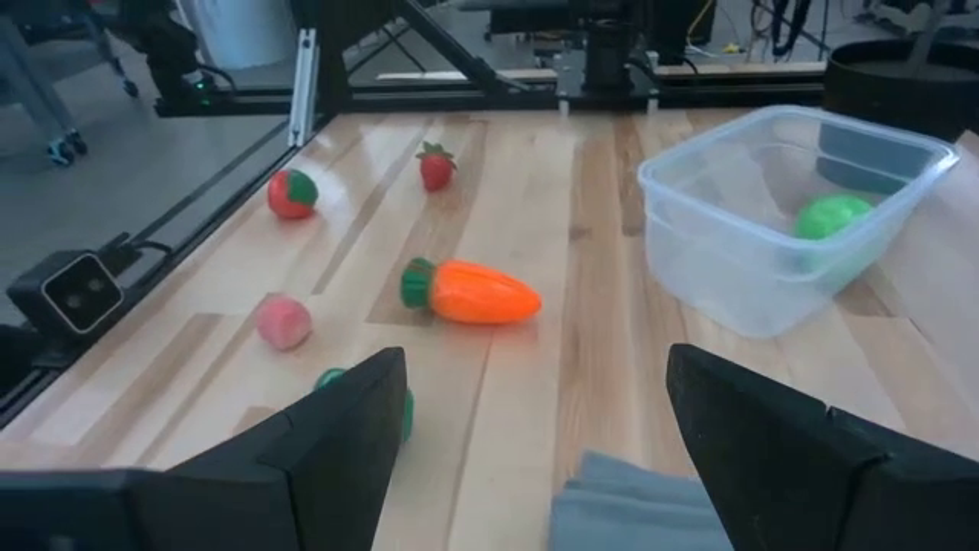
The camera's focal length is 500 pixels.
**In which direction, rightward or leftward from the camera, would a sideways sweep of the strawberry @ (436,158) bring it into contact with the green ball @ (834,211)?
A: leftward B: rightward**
B

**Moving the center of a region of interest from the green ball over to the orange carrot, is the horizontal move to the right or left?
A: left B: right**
A

